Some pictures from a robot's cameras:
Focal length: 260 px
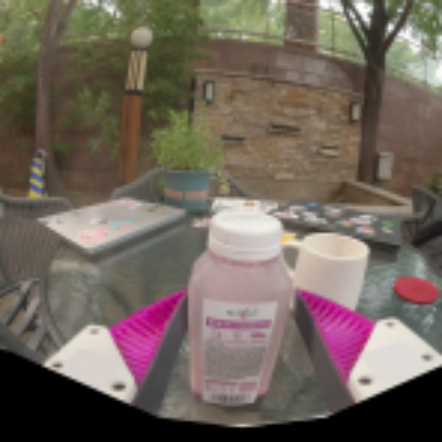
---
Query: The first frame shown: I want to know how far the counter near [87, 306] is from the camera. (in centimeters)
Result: 29 cm.
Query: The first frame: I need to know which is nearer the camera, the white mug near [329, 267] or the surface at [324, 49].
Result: The white mug near [329, 267].
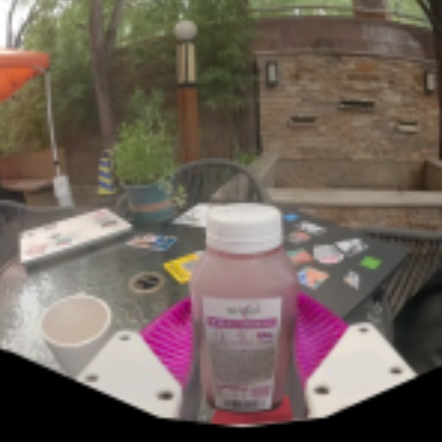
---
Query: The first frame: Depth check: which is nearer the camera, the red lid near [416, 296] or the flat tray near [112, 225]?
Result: The red lid.
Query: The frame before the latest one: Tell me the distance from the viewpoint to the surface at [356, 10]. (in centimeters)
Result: 255 cm.
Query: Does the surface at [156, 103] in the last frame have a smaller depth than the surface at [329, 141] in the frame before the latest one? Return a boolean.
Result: True
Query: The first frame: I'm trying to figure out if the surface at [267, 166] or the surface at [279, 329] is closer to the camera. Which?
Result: The surface at [279, 329].
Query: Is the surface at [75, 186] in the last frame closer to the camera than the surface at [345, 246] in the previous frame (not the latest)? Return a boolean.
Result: False
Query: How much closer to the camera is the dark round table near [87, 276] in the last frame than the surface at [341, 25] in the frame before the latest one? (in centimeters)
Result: 248 cm.
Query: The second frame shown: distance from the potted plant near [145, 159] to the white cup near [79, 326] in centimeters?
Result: 53 cm.
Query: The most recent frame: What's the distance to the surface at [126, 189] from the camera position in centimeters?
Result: 70 cm.
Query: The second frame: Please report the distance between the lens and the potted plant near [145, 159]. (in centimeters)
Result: 68 cm.
